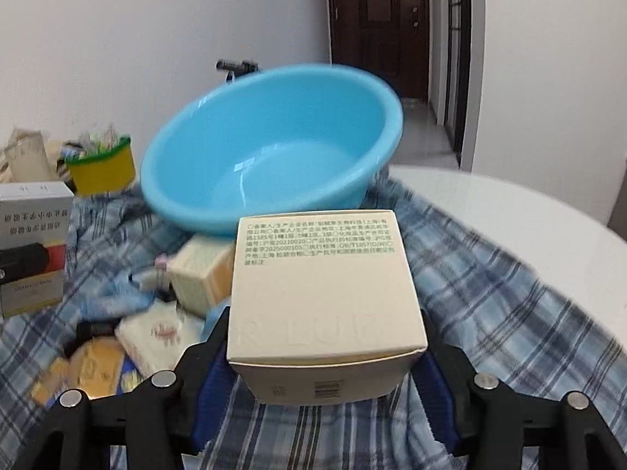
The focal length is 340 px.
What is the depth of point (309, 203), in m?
0.264
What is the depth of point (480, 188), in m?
0.499
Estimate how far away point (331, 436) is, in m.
0.199
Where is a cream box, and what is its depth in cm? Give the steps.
Location: (323, 295)
Opposite edges: (230, 313), (418, 302)
Size in pixels = √((418 - 230)² + (313 - 302)²) = 188 px
Physical size ≈ 5.7 cm
Distance = focal length × physical size / size in pixels = 340 × 5.7 / 188 = 10.3 cm
